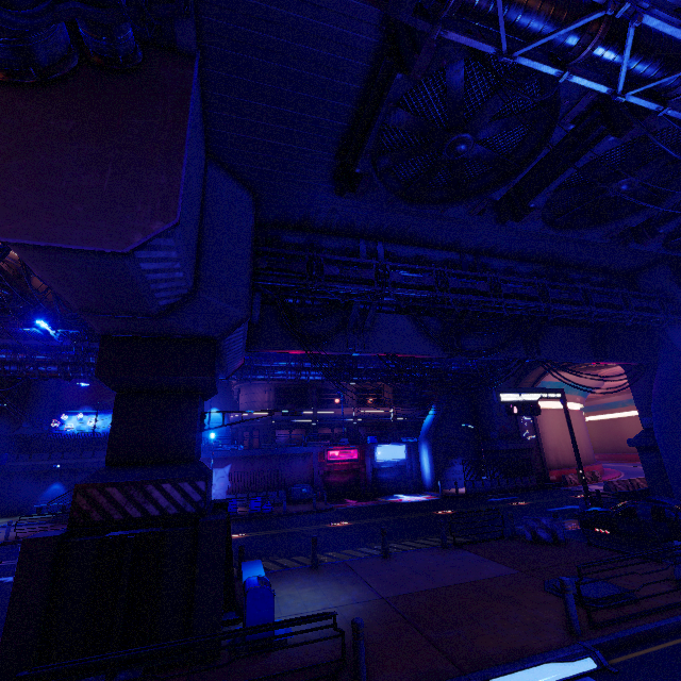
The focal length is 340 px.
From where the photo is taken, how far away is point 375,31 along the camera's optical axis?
738 cm

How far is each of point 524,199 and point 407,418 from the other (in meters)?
34.5

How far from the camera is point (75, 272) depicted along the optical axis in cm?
618

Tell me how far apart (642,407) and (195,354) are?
27.0m

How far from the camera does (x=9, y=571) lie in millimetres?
14875

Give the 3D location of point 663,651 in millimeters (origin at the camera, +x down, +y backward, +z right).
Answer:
(6477, -7086, 6721)

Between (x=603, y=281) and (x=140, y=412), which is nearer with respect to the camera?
(x=140, y=412)

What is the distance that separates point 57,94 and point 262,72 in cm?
422

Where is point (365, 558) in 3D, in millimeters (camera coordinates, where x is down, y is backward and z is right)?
(8697, -13609, 999)

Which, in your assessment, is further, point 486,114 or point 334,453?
point 334,453

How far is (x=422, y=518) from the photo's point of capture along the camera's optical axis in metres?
21.5

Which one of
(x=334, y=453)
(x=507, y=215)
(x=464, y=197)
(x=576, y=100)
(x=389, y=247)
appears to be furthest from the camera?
(x=334, y=453)

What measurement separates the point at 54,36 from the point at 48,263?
392 centimetres

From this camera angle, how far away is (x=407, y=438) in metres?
36.2

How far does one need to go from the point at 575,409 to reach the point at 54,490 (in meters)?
57.4

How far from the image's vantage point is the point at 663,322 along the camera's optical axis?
18.1 m

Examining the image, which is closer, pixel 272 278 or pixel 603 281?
pixel 272 278

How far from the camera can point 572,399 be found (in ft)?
133

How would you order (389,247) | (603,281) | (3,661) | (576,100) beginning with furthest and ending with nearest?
(603,281) > (389,247) > (576,100) > (3,661)

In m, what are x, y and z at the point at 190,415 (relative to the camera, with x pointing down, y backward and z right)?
(2.13, -9.66, -4.24)

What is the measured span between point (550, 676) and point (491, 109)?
11939mm

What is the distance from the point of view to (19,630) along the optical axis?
6.60 m

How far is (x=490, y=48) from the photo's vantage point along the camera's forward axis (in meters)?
5.39
